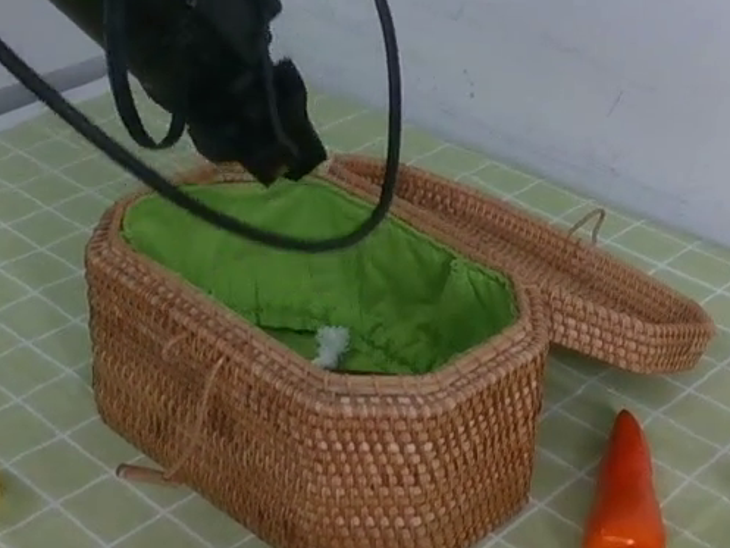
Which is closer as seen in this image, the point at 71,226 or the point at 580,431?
the point at 580,431

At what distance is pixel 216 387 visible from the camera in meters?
0.688

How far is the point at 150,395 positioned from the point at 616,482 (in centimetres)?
26.2

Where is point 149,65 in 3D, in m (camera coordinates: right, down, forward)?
(-0.085, -0.082, 0.525)

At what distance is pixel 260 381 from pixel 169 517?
13.3 centimetres

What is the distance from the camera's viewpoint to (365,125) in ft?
3.806

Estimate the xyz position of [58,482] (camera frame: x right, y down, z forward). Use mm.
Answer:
(-177, 121, 766)

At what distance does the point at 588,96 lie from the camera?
103.6 cm

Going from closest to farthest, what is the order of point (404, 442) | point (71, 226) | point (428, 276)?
1. point (404, 442)
2. point (428, 276)
3. point (71, 226)

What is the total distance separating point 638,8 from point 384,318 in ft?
1.061

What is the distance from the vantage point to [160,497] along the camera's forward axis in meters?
0.755

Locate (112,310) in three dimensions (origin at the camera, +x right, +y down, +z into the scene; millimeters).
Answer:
(-140, 20, 737)

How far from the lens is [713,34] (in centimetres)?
94.2

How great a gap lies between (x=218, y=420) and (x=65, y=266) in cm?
31.0

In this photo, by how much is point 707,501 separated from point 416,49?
51.3 centimetres

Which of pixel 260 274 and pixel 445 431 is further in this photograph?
pixel 260 274

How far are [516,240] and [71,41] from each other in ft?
1.874

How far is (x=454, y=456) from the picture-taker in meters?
0.667

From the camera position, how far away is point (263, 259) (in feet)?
2.734

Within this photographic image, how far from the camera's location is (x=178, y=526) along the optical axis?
28.98 inches

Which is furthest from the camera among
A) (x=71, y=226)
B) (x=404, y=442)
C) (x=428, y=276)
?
(x=71, y=226)

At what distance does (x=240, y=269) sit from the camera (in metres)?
0.829

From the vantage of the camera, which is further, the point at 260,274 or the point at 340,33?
the point at 340,33
